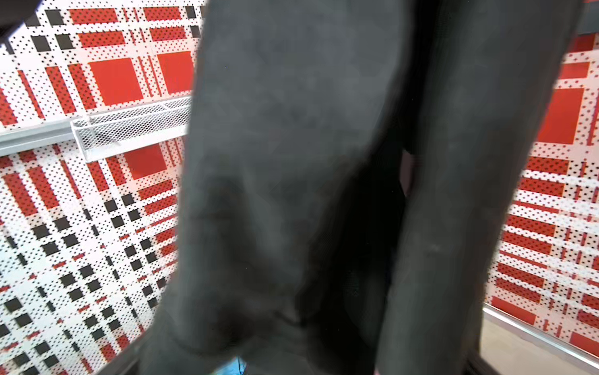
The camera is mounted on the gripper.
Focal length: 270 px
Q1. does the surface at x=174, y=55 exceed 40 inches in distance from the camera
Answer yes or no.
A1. No

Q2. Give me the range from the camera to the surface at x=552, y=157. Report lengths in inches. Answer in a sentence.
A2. The depth is 15.5 inches.

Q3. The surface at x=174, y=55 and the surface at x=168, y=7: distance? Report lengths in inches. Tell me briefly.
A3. About 3.2 inches apart.

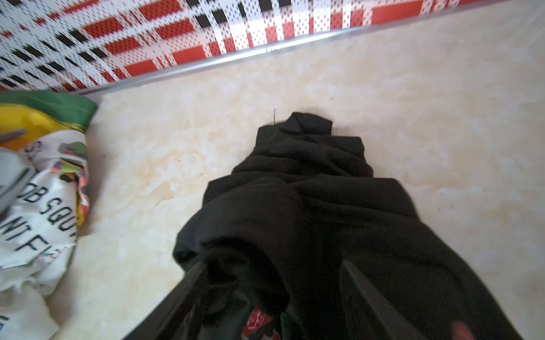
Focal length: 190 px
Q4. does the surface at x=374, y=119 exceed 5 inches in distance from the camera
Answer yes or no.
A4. Yes

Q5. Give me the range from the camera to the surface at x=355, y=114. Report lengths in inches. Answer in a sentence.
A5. The depth is 9.1 inches.

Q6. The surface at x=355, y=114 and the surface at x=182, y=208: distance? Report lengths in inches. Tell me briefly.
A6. About 9.4 inches apart.

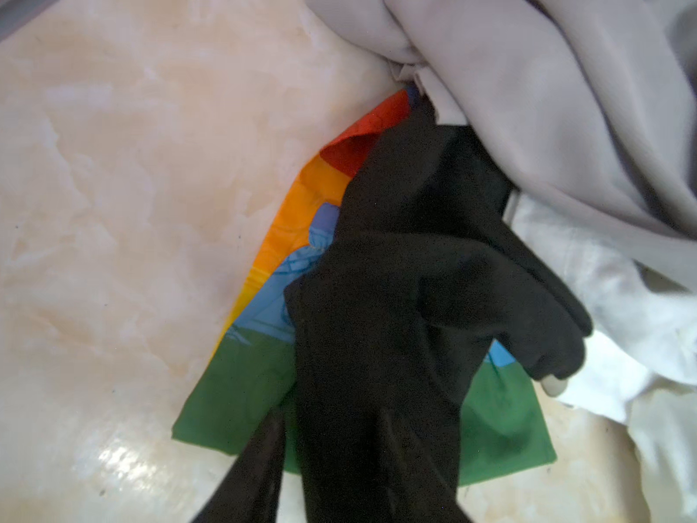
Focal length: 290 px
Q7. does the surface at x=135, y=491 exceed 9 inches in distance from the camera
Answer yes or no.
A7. No

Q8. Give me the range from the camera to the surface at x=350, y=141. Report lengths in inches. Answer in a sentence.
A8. The depth is 5.3 inches.

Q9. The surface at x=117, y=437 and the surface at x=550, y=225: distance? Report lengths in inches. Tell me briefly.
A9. About 6.9 inches apart.

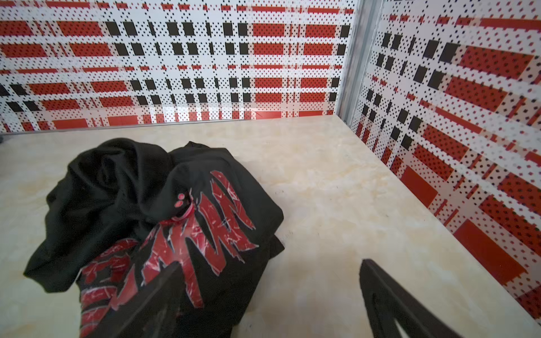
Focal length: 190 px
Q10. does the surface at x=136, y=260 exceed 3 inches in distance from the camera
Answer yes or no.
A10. Yes

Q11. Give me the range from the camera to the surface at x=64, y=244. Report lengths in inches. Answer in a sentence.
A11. The depth is 6.0 inches.

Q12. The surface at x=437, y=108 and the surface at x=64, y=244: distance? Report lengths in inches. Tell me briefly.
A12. About 18.0 inches apart.

